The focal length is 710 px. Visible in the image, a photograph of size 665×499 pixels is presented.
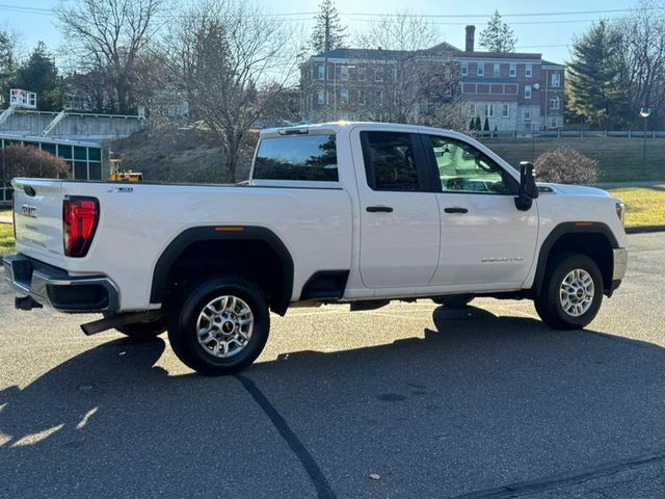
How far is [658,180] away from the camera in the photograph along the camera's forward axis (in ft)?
137

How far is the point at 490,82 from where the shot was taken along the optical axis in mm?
77188

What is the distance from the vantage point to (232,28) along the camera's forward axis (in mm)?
33562

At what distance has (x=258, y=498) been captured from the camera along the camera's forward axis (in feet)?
11.8

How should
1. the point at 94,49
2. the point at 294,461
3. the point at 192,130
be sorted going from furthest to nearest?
the point at 94,49 > the point at 192,130 > the point at 294,461

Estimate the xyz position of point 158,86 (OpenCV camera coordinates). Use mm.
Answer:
(-8782, -8205, 35750)

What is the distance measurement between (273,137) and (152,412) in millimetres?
3252

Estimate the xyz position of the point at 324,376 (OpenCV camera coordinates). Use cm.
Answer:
(-6, 103, 576)

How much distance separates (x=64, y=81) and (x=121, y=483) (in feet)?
250

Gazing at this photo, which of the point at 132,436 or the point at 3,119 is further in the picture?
the point at 3,119

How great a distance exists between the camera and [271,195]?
18.5 feet

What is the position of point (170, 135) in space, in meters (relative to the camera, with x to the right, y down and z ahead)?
(-8.52, -6.00, 37.38)

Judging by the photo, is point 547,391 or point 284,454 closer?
point 284,454

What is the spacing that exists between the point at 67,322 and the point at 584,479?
5703mm

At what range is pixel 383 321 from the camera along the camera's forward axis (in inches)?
312

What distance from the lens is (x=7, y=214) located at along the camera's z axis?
73.2 ft

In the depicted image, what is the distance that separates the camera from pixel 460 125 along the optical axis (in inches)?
1457

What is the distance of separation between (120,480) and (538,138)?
63440 millimetres

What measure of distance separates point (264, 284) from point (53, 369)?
73.6 inches

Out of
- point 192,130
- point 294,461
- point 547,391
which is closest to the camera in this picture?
point 294,461

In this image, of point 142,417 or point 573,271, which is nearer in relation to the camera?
point 142,417

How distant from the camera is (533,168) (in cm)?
673

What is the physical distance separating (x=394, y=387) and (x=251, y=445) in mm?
1558
